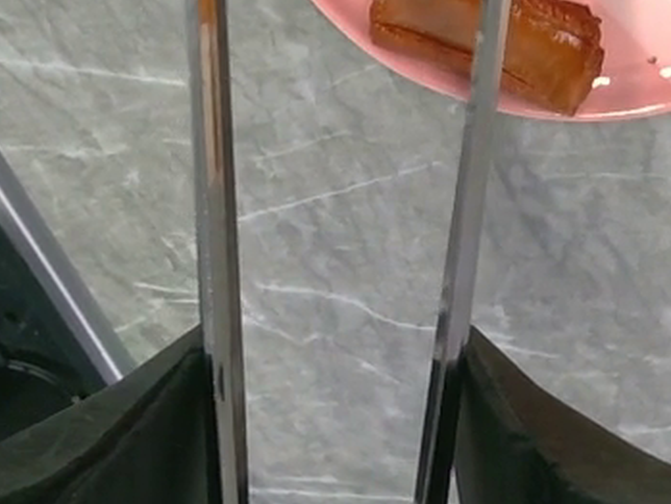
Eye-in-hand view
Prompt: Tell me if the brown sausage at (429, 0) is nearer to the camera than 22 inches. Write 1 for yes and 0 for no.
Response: 1

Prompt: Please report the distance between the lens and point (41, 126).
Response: 11.5 inches.

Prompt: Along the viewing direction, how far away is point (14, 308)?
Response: 13.6 inches.

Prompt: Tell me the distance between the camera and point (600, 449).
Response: 3.3 inches.

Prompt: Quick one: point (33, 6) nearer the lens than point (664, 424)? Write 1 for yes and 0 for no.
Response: 1

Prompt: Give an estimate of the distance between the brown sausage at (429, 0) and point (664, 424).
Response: 9.1 inches.

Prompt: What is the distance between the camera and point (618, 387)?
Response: 13.1 inches.

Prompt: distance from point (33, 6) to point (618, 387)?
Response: 11.1 inches.

